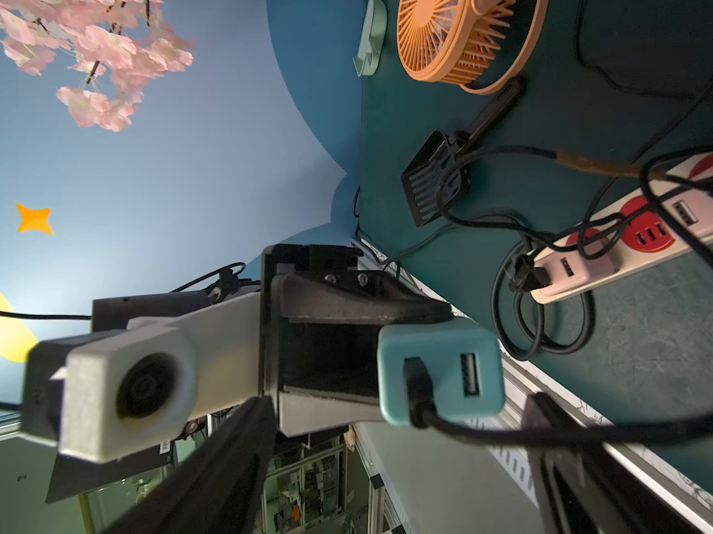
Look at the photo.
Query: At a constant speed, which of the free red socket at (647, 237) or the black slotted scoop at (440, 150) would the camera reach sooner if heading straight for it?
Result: The free red socket
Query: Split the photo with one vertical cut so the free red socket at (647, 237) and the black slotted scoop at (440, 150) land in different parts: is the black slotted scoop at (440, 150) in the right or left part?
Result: Left
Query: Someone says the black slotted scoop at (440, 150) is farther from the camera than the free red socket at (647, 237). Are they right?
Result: Yes
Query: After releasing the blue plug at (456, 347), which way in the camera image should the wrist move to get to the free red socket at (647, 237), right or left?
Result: Right
